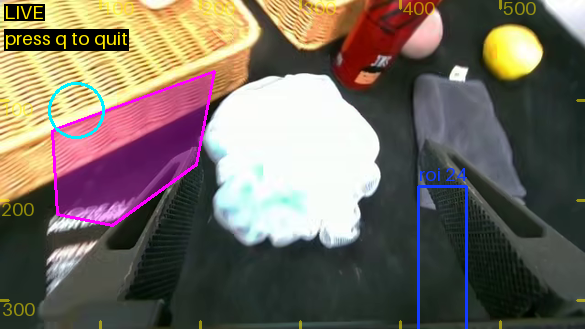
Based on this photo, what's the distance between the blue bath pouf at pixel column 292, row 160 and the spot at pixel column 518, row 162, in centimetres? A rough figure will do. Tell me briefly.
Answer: Around 35 cm.
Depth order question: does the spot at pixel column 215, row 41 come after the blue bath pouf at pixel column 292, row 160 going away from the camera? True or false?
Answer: true
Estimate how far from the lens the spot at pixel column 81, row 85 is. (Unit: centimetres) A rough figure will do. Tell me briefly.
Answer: Depth: 27 cm.
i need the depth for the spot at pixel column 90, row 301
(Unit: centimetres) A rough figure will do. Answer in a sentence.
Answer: I'd estimate 6 cm.
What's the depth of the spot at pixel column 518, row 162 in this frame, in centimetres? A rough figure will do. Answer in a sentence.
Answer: I'd say 38 cm.
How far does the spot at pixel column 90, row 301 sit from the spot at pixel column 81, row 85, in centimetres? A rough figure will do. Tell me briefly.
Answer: Roughly 28 cm.
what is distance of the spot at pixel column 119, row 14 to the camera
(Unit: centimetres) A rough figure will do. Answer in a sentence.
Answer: It's about 31 cm away.
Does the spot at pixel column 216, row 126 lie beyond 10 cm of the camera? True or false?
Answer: true
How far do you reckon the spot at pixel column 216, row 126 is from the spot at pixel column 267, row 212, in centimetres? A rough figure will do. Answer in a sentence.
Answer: The distance is about 8 cm.
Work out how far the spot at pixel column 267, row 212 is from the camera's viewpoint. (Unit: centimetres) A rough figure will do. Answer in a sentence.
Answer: I'd estimate 22 cm.
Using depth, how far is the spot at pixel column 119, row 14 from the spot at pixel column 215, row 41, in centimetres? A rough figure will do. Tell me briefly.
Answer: Best guess: 10 cm.
